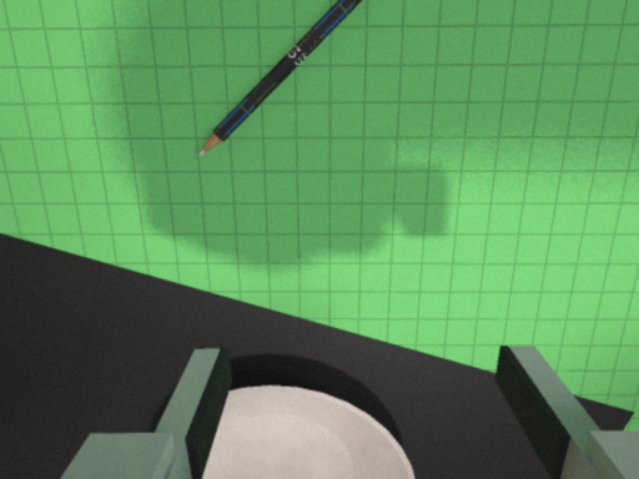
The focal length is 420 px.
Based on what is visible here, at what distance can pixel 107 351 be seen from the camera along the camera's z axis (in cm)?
23.6

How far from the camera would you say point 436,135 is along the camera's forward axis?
19.9 centimetres

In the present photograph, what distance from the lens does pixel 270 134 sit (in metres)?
0.200

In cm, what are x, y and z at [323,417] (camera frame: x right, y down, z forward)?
(0.2, 10.0, 23.7)

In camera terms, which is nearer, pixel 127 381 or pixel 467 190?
pixel 467 190

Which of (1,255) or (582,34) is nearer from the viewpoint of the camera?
(582,34)

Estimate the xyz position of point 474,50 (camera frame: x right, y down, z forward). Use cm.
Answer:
(7.0, -8.5, 18.8)

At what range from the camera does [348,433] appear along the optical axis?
0.240 metres

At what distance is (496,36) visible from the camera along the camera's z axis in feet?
0.612

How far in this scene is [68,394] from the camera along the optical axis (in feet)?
0.804

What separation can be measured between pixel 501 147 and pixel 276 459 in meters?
0.215

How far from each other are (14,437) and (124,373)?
0.086m

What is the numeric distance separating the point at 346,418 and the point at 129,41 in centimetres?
21.5

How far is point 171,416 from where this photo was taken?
100 mm

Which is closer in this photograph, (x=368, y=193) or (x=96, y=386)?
(x=368, y=193)

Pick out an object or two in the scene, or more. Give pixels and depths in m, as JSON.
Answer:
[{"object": "pencil", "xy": [281, 71], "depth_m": 0.186}]

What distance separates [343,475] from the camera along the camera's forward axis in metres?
0.255

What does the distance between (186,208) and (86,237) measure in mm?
55
